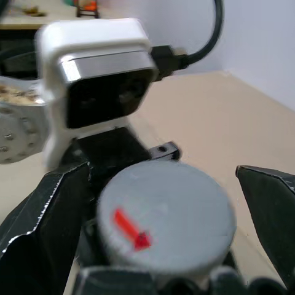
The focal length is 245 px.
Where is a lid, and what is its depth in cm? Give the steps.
Location: (164, 212)
Edges: (100, 196), (230, 244)
Span in pixels = √((230 - 100)² + (244 - 196)²) = 139 px
Physical span ≈ 4.8 cm
Distance = focal length × physical span / span in pixels = 245 × 4.8 / 139 = 8.5 cm
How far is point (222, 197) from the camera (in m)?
0.093
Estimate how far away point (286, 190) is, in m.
0.072
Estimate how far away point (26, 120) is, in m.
0.159
